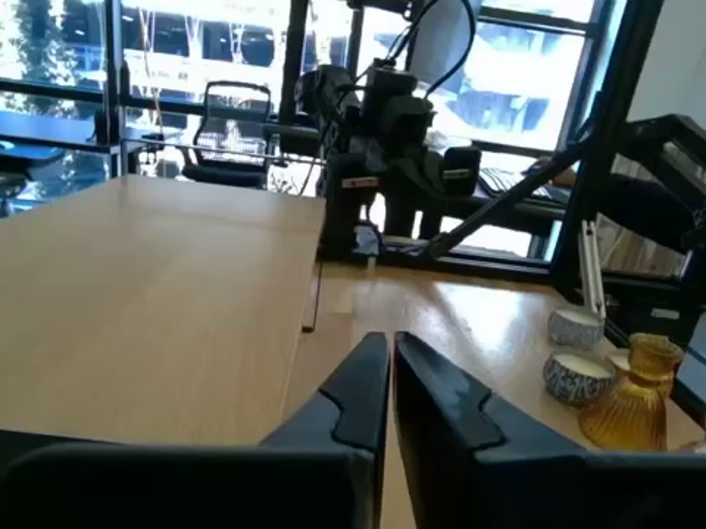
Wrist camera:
The surface at (237, 24) appears at a camera distance of 3.10 m.
Between the surface at (90, 58) and the surface at (400, 500), the one closer to the camera is the surface at (400, 500).
Along the camera's viewing axis, the surface at (416, 387) is 0.08 m out.
Between the surface at (58, 131) and the surface at (5, 168), the nearer to the camera turns out to be the surface at (58, 131).
The surface at (527, 435) is at a depth of 0.06 m.
